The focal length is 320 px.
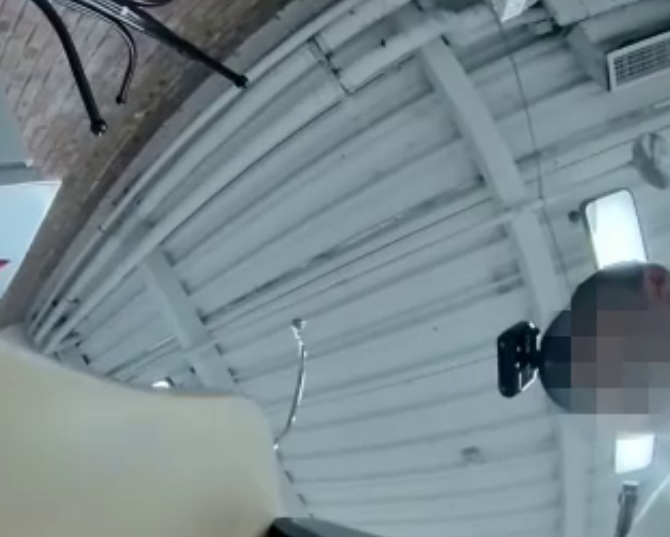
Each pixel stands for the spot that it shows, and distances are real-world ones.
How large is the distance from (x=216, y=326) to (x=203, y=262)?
0.477 meters

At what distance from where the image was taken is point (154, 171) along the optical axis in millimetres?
1557

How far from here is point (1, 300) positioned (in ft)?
5.629

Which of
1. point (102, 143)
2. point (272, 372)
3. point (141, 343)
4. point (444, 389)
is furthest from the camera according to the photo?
point (141, 343)

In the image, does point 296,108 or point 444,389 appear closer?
point 296,108

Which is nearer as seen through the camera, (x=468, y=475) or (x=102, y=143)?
(x=102, y=143)

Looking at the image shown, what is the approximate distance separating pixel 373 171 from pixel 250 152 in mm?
632

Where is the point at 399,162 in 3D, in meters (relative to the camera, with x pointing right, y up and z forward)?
(0.328, 0.524, 1.707)

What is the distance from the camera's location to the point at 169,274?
6.997 ft

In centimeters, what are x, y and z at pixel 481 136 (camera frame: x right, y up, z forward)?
(61.7, 55.4, 139.9)

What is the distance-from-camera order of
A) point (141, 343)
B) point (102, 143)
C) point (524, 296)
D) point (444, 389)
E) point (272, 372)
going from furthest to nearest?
point (141, 343)
point (272, 372)
point (444, 389)
point (524, 296)
point (102, 143)

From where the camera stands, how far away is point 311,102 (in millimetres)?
1321

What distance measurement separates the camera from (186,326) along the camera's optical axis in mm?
2053

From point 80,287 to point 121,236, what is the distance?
0.707 meters

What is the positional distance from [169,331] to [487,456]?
244.9cm

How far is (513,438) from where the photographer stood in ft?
5.796

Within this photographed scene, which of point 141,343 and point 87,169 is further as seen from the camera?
point 141,343

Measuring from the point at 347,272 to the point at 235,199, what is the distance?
2.631ft

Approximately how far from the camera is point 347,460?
6.892 feet

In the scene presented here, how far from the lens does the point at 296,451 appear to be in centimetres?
221.4

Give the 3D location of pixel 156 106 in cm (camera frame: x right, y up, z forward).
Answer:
(-77.5, 81.1, 137.3)

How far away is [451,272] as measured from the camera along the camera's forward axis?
5.656 ft

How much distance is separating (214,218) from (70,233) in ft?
3.423
